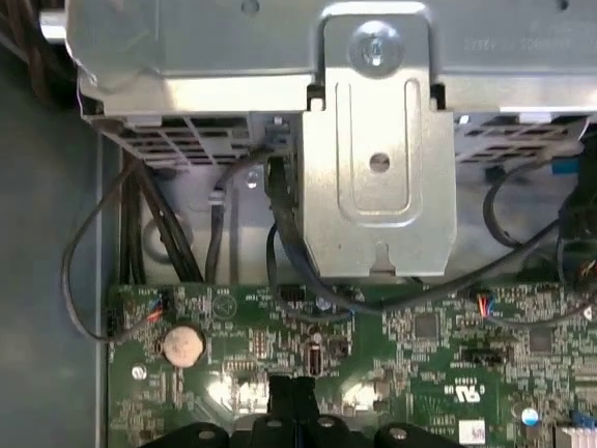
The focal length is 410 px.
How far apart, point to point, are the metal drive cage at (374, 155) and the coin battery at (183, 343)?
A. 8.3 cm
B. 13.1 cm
B
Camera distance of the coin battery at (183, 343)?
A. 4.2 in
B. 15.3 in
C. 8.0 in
C
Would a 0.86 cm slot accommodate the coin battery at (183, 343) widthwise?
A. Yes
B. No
B
